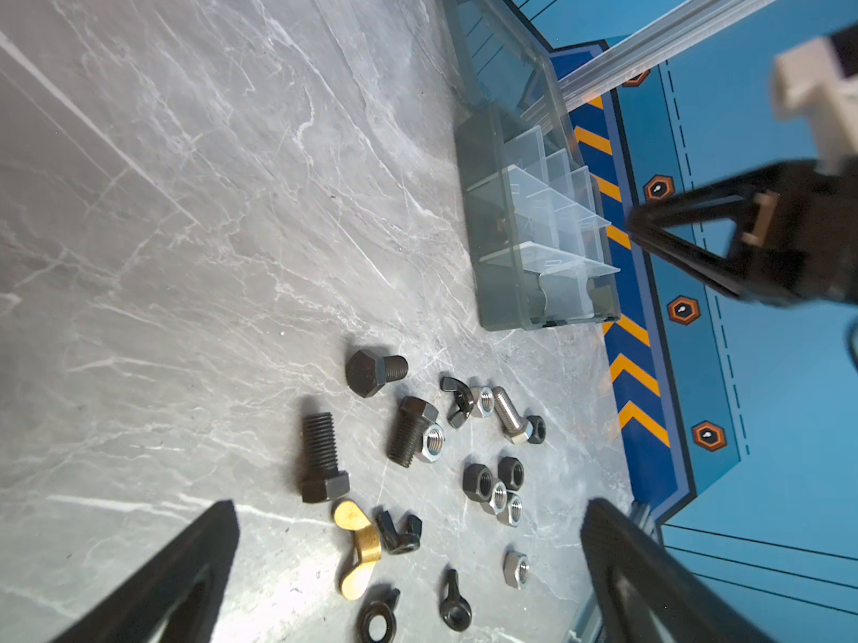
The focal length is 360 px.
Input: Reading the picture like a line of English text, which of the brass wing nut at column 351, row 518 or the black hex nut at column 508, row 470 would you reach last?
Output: the black hex nut
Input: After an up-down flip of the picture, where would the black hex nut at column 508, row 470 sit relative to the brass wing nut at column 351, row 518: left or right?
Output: right
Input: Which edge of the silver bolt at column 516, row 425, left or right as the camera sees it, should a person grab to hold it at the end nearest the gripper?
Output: left
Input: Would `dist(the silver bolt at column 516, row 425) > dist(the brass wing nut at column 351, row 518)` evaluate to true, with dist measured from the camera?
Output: yes
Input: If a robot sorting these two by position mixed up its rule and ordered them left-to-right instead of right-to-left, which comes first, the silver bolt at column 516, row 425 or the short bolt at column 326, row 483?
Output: the short bolt
